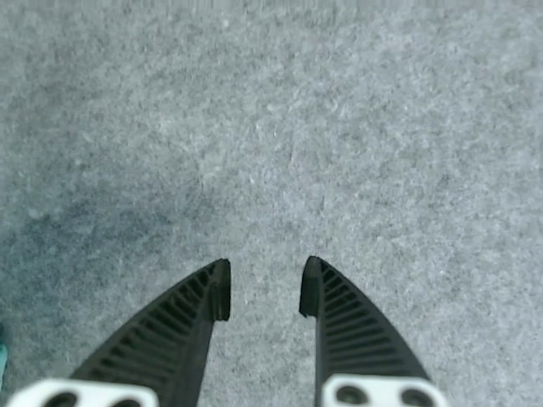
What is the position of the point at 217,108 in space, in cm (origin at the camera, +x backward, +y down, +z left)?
(-21.1, -4.9, 2.7)

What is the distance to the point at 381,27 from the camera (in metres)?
0.198

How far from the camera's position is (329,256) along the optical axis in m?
0.202

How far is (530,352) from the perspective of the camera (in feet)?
0.620

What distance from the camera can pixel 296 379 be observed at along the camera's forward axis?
20.6 centimetres

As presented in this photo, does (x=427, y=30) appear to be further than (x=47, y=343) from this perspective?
No

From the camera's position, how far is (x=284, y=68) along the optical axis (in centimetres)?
20.5

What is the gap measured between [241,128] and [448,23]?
116 millimetres

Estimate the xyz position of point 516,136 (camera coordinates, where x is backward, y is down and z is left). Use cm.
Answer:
(-18.9, -3.0, -12.2)

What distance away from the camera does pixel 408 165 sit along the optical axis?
0.196 m

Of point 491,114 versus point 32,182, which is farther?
point 32,182

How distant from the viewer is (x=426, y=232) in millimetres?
195

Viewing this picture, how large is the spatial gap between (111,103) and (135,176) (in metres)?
0.044

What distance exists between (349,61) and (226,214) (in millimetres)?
103

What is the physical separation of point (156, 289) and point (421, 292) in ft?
0.467

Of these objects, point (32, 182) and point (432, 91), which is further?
point (32, 182)

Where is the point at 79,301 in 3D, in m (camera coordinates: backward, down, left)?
(-0.225, 0.060, 0.109)

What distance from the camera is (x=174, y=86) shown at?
0.215 m

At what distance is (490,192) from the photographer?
0.625ft

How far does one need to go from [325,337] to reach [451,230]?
12.9cm

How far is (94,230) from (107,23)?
0.118m
